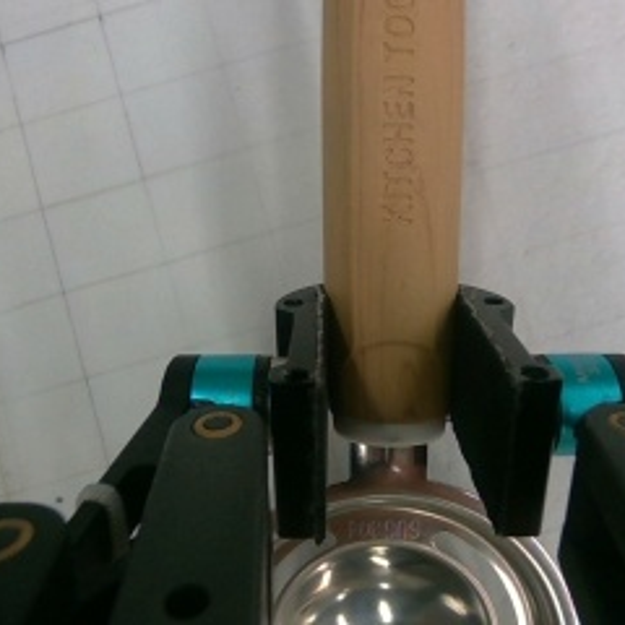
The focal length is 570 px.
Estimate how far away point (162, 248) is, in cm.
12.5
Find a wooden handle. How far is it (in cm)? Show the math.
Location: (394, 40)
Edge pixels: (326, 222), (457, 222)
Size in pixels = 457 - 326 = 131 px
Actual size ~ 2.1 cm
Depth = focal length * actual size / size in pixels = 570 * 2.1 / 131 = 9.1 cm
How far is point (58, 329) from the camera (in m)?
0.124
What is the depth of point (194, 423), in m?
0.069
